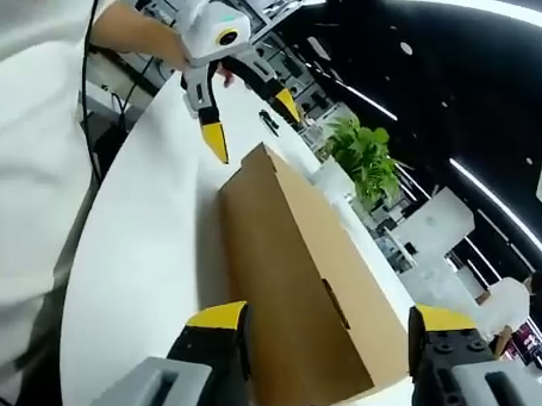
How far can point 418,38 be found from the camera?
2.21 meters

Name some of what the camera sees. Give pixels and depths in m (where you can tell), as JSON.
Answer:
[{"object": "green plant", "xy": [363, 161], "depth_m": 0.790}, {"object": "box", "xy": [276, 250], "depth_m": 0.209}, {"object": "white T-shirt", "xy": [5, 143]}]

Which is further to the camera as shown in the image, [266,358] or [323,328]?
[266,358]

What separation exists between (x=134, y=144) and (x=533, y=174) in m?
3.40

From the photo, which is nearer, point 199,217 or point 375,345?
point 375,345

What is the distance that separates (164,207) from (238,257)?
0.09 metres

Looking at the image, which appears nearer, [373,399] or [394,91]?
[373,399]

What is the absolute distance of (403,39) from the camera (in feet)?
8.23

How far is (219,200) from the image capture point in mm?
336

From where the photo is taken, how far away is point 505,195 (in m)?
2.47

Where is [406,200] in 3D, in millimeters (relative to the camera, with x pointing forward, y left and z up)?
(4815, -2895, 38)

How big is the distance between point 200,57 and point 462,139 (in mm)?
3997

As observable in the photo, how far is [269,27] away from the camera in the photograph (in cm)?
183.4

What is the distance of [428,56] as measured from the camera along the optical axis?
7.576 feet

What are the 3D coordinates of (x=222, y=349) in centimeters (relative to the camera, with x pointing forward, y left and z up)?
(7.3, 1.9, -4.9)

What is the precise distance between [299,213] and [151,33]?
0.34m

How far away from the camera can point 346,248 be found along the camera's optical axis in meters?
0.28

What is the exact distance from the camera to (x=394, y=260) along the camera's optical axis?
380.2 cm
